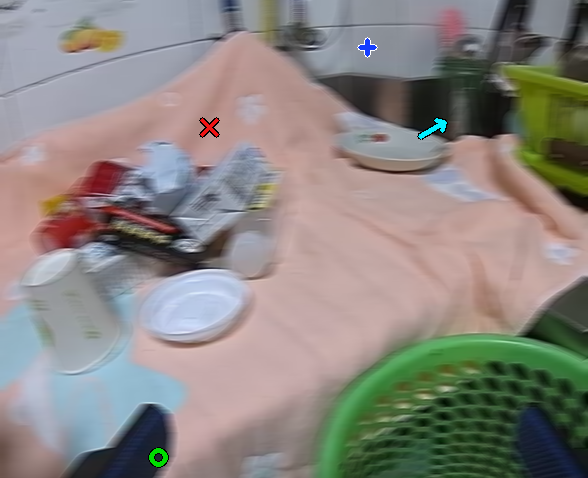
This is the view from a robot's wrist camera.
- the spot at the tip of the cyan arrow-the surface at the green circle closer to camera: the surface at the green circle
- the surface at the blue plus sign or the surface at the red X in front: the surface at the red X
